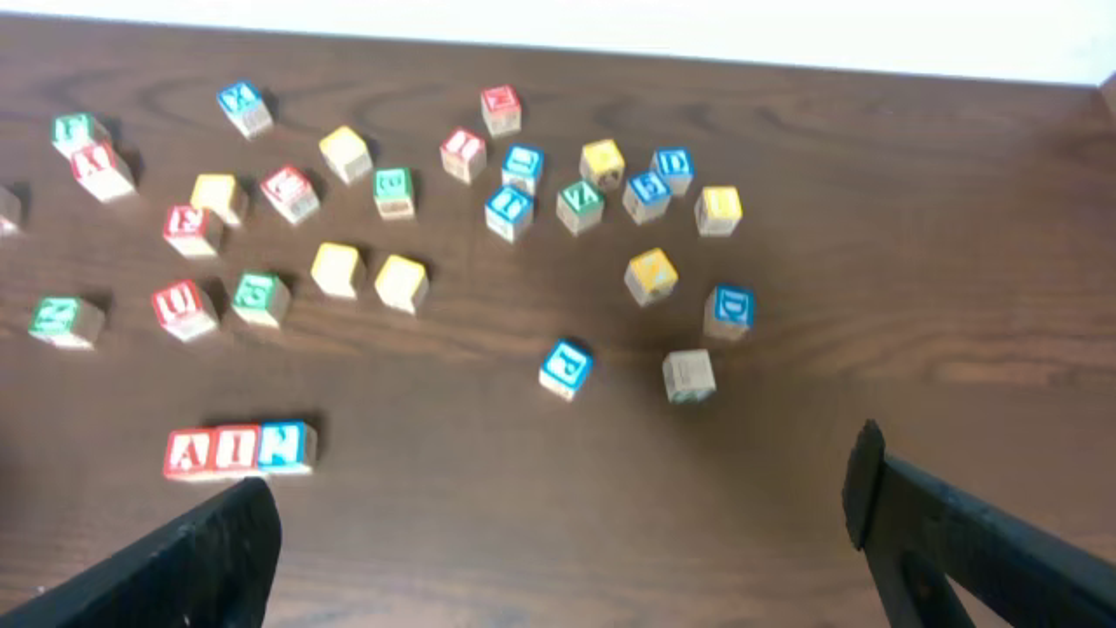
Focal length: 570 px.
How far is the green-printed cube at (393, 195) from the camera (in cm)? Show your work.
Actual size ≈ 4.1 cm
Edges: (391, 170), (395, 219)
Size in the image = sqrt((395 - 391)^2 + (219 - 170)^2) = 49 px
Depth = focal length * actual size / size in the image = 570 * 4.1 / 49 = 47.7 cm
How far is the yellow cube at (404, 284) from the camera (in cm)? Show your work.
Actual size ≈ 3.9 cm
Edges: (377, 275), (425, 291)
Size in the image = sqrt((425 - 377)^2 + (291 - 275)^2) = 51 px
Depth = focal length * actual size / size in the image = 570 * 3.9 / 51 = 43.6 cm
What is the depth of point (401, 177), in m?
0.483
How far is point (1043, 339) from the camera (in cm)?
49.2
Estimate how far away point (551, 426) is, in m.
0.436
